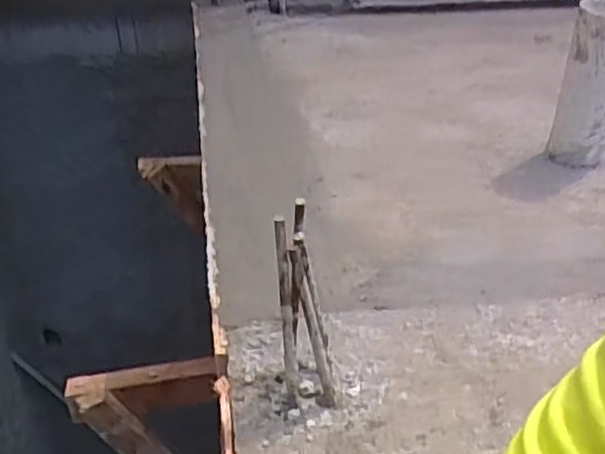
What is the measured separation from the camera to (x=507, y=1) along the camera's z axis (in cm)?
182.1

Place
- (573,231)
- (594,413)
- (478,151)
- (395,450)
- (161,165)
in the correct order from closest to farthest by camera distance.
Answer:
(594,413)
(395,450)
(573,231)
(478,151)
(161,165)

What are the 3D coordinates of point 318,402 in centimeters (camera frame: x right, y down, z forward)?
(1.4, 16.0, 63.9)

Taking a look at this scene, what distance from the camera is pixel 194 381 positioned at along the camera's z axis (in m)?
1.27

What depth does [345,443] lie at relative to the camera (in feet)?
1.98

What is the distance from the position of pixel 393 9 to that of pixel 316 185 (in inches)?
35.64

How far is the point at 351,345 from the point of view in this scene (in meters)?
0.71

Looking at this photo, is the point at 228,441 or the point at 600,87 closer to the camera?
the point at 228,441

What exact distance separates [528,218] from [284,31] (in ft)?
3.10

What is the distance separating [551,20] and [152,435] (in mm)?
1285

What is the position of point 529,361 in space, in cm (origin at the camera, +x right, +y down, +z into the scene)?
(22.7, 13.5, 69.1)

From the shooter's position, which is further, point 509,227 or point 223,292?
point 509,227

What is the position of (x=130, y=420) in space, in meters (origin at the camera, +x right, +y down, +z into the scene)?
(-0.300, 0.341, 1.267)

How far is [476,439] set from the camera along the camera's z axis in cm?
60.5

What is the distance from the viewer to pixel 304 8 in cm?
187.1

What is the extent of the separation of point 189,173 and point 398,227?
122.0 cm

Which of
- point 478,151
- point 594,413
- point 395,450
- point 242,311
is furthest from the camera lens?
point 478,151

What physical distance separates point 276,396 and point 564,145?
24.82 inches

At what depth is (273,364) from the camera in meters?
0.69

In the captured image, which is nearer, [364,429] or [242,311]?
[364,429]

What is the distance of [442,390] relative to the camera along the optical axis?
0.66 metres

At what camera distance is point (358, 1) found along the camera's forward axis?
1.77 metres

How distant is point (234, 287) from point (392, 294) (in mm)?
181
